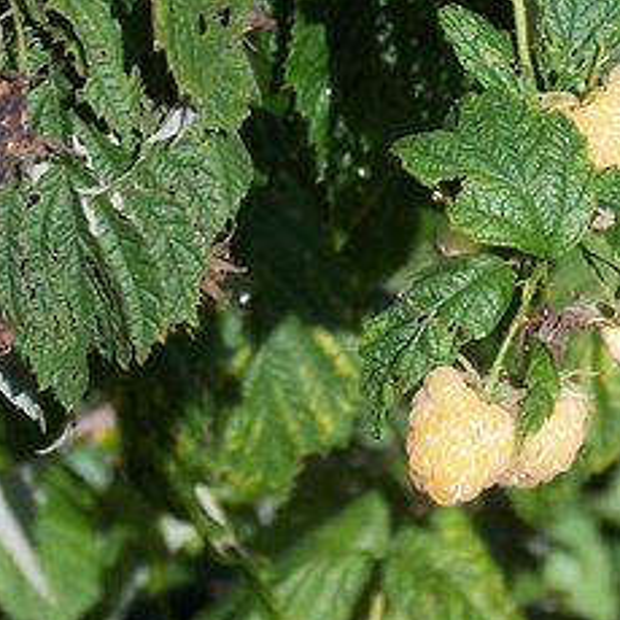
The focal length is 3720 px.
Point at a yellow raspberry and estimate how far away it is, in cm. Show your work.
Position in the image: (456, 438)
Endpoints: (448, 367), (465, 502)
Size in pixels = sqrt((465 - 448)^2 + (502 - 367)^2) = 136 px
Real size ≈ 2.0 cm
Distance from the camera = focal length * real size / size in pixels = 3720 * 2.0 / 136 = 54.7 cm
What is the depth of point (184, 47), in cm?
58.4
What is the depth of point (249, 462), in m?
0.805
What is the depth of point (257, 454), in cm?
80.6
